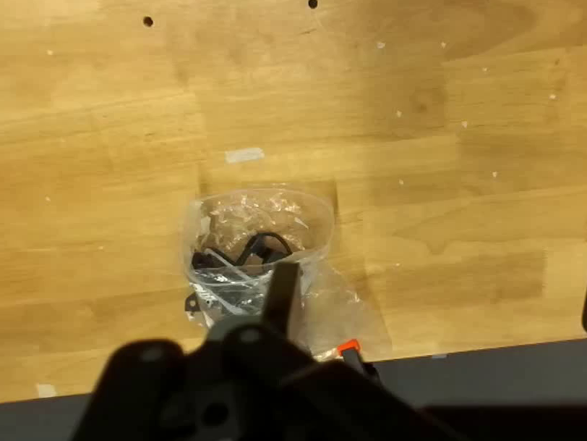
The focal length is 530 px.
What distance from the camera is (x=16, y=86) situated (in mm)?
576

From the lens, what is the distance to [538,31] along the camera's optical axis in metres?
0.499

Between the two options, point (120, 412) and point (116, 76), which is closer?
point (120, 412)

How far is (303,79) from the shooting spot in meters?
0.543

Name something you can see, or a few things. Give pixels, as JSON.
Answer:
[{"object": "crumpled clear plastic bag", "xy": [251, 281]}]

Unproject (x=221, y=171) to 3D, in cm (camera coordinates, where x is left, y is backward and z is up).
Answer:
(7.7, -59.3, 5.2)

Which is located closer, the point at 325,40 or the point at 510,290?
the point at 325,40

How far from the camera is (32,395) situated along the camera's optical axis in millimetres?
748

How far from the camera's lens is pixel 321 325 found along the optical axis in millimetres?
640

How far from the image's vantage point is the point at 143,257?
64.5 centimetres

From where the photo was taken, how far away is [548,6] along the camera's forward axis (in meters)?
0.489

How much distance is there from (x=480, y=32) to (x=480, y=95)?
2.40 inches

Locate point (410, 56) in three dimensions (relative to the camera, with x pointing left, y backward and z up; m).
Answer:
(-0.116, -0.522, 0.162)

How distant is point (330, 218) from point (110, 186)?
0.245 meters

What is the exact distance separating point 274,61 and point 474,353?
462mm

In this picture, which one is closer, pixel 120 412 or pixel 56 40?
pixel 120 412

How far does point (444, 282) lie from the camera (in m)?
0.625

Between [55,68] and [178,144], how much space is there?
5.34 inches
